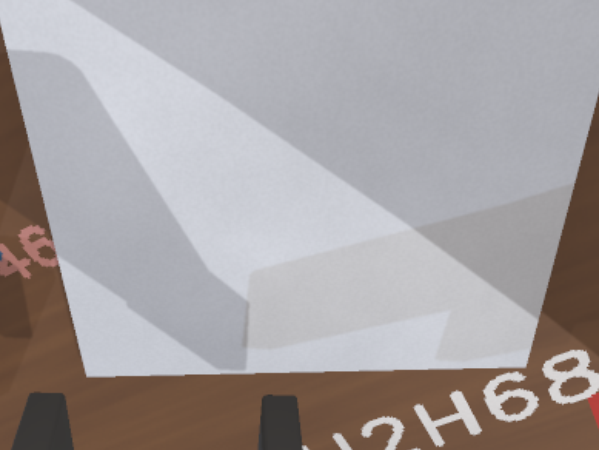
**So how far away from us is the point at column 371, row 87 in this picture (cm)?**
12

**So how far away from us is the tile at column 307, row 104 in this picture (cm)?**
12

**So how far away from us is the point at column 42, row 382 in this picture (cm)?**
16

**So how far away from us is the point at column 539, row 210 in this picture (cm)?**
13

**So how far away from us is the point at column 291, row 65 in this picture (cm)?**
12

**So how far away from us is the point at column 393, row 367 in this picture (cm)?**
15

